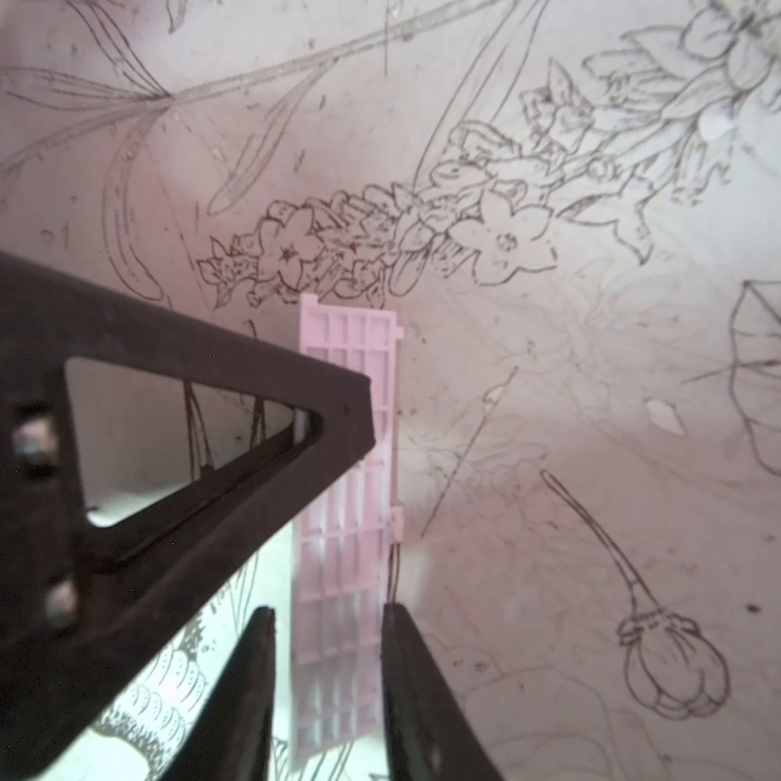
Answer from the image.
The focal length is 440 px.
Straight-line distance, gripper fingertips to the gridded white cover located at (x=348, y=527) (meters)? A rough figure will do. 0.02
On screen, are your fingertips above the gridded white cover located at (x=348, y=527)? no
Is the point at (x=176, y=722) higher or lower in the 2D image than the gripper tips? lower
